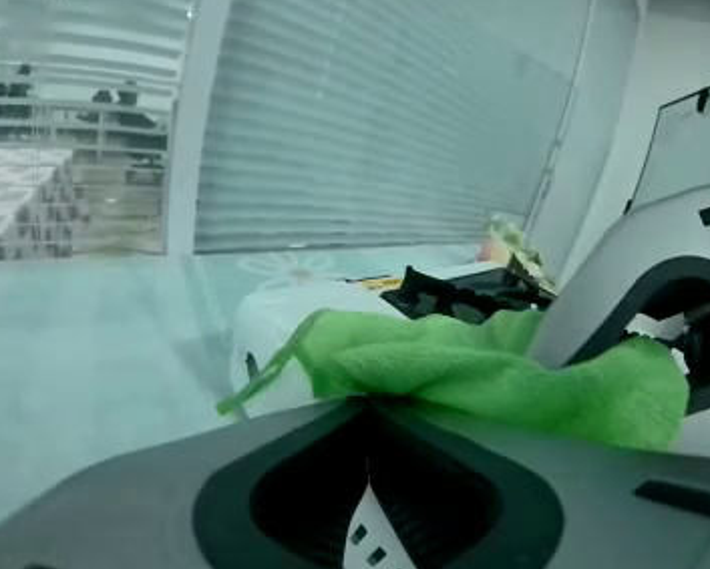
<question>Tell me which of point (182, 222) and the cloth at (477, 368) is more distant from the lens.</question>
<answer>point (182, 222)</answer>
<question>How far from the camera would you say point (157, 200) is (cm)? Number only.</question>
<answer>31.0</answer>
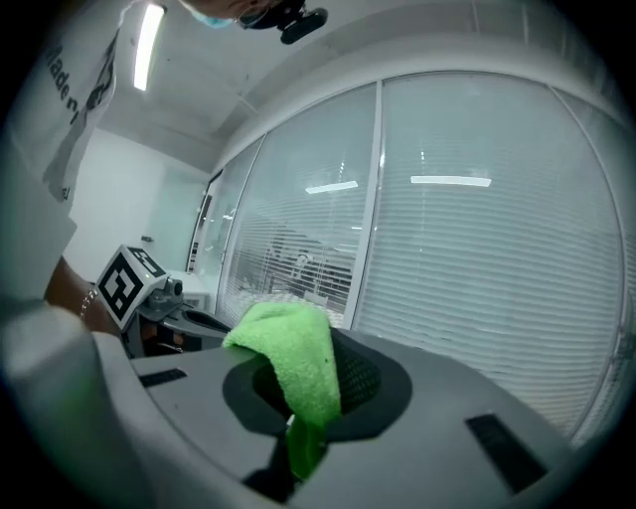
<question>Tell me which of the bright green fluffy cloth at (296, 363) and point (369, 302) is more distant from the lens.</question>
<answer>point (369, 302)</answer>
<question>How far from the camera would you say point (405, 205) is (cm)? Number only.</question>
<answer>43.1</answer>
